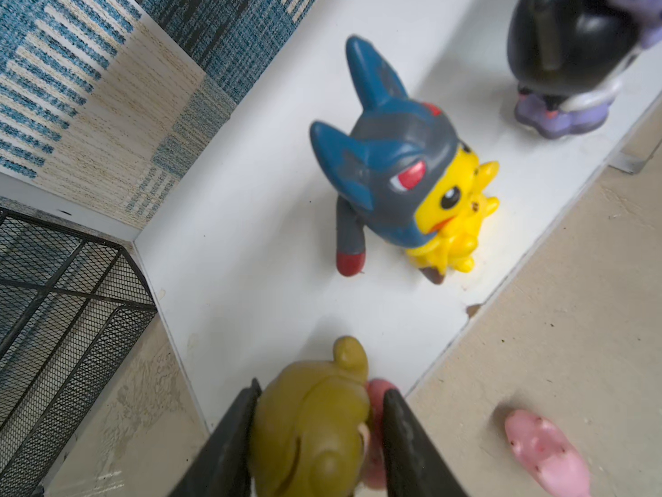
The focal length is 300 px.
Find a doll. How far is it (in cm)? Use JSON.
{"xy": [313, 440], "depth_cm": 7.0}
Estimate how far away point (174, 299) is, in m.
0.182
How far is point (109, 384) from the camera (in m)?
0.442
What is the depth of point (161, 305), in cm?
18.6
